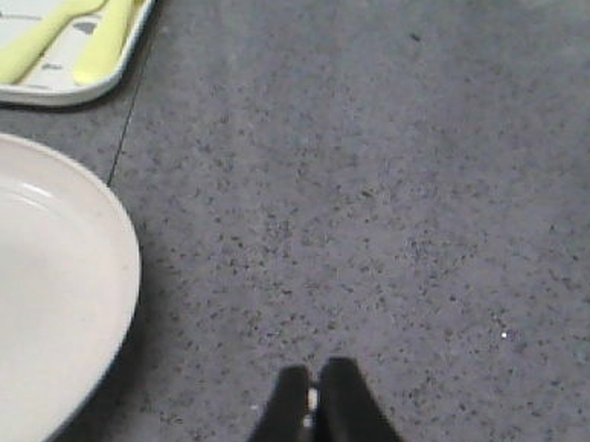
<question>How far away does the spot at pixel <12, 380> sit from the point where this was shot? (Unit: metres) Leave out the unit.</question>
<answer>0.27</answer>
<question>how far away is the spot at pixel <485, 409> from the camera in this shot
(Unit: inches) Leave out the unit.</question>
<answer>11</answer>
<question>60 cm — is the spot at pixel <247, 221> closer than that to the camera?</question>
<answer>Yes.</answer>
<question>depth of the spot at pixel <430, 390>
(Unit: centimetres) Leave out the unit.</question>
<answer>28</answer>
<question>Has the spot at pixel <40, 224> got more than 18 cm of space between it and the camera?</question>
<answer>Yes.</answer>
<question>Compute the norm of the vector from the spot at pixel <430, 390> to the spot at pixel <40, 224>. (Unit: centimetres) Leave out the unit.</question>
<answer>18</answer>
